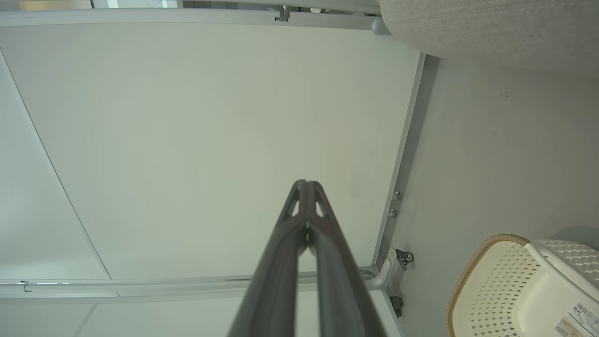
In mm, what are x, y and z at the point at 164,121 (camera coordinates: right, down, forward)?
(-312, -104, 522)

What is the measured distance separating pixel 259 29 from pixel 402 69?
1.134 ft

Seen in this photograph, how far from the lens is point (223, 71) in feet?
1.627

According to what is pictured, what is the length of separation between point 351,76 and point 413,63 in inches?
6.40

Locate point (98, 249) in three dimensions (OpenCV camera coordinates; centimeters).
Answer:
(-64.8, 26.3, 70.7)

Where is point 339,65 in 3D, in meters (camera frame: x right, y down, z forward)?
(0.090, -0.230, 0.515)

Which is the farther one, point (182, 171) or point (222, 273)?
point (222, 273)

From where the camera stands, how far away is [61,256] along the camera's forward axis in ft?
2.366

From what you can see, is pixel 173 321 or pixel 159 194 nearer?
pixel 159 194

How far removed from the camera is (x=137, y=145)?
1.807ft

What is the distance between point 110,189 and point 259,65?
0.517m

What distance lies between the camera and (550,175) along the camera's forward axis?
30.7 centimetres

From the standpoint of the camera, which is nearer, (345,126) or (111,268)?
(345,126)

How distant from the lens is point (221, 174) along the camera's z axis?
1.905 feet

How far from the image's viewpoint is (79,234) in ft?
2.226

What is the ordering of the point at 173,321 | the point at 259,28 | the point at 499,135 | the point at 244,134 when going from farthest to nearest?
the point at 173,321 → the point at 244,134 → the point at 259,28 → the point at 499,135

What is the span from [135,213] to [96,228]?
0.151m

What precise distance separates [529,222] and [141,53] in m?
0.766

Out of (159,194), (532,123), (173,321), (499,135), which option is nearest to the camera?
(532,123)

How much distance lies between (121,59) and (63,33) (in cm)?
12.9

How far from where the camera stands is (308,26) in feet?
1.589

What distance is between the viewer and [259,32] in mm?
478

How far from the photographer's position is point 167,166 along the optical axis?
0.575 meters
